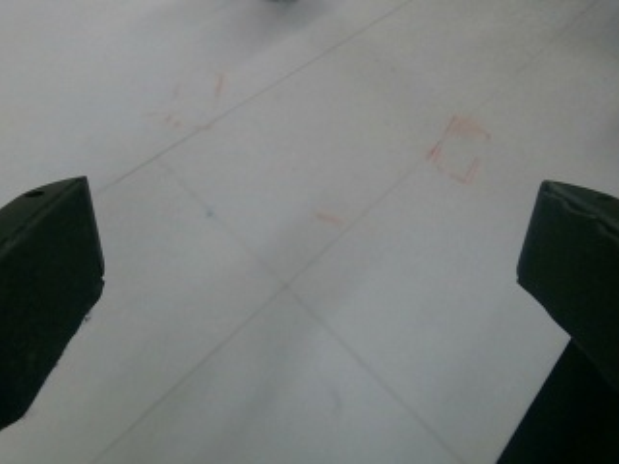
Q: Tell me whether the spot at pixel (x=383, y=432) is closer to the camera than the spot at pixel (x=302, y=35).
A: Yep
Q: So how far is the spot at pixel (x=525, y=186) from the spot at pixel (x=302, y=35) (cm)? Leave out the unit.
A: 16.3
Q: From this vantage point, how far off is the spot at pixel (x=405, y=437) (cm)? Leave out the unit.
A: 16.6
Q: Let me know how far beyond the spot at pixel (x=194, y=358) the spot at pixel (x=256, y=217) sits along the viewing direction. (Unit: cm) Leave out the unit.
A: 3.6
Q: hey which is further back, the spot at pixel (x=252, y=368) or the spot at pixel (x=525, y=186)
A: spot at pixel (x=525, y=186)
